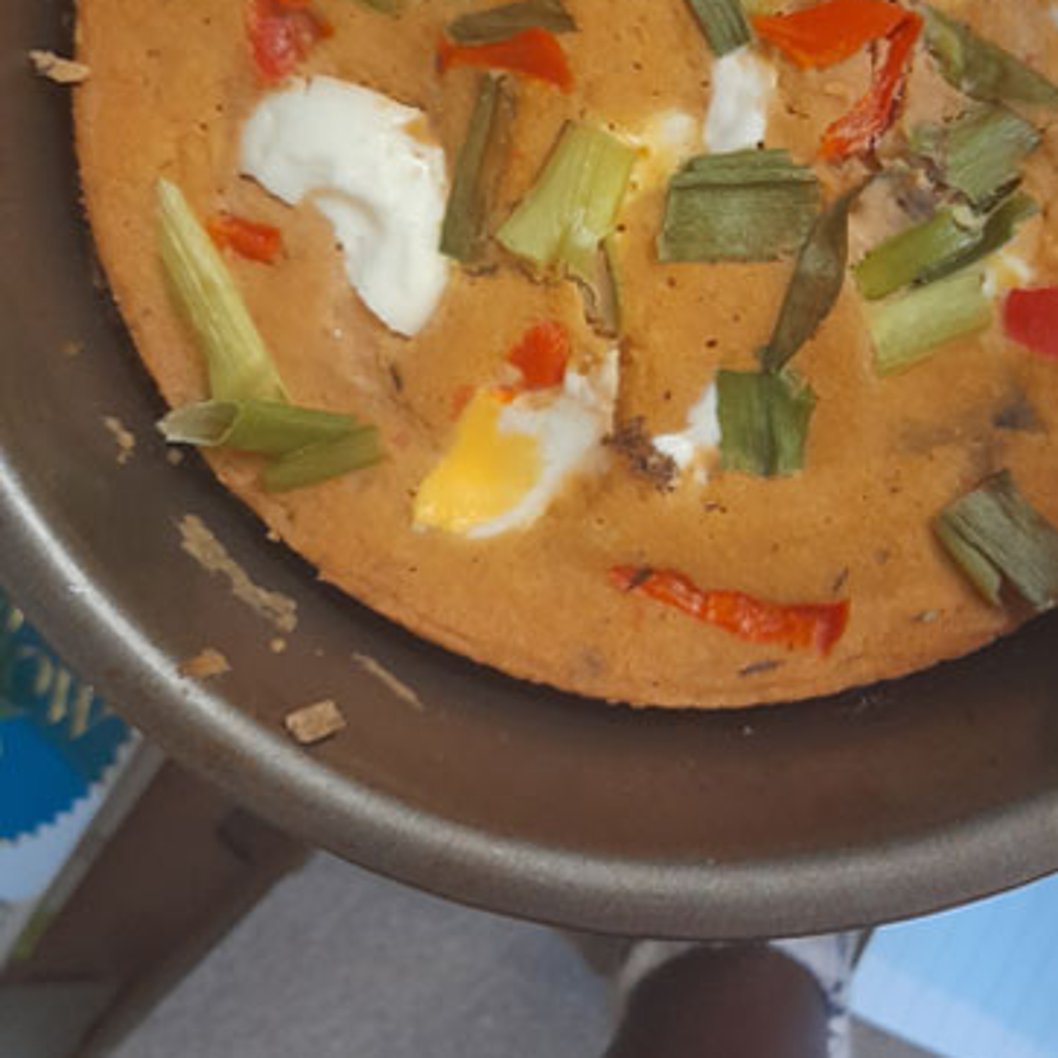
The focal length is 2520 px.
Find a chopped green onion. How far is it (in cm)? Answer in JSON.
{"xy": [214, 304], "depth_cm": 36.1}
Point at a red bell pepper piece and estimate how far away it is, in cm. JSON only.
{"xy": [741, 610], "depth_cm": 36.5}
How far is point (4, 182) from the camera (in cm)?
35.5
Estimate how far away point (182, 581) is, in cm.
35.4
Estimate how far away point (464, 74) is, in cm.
35.7
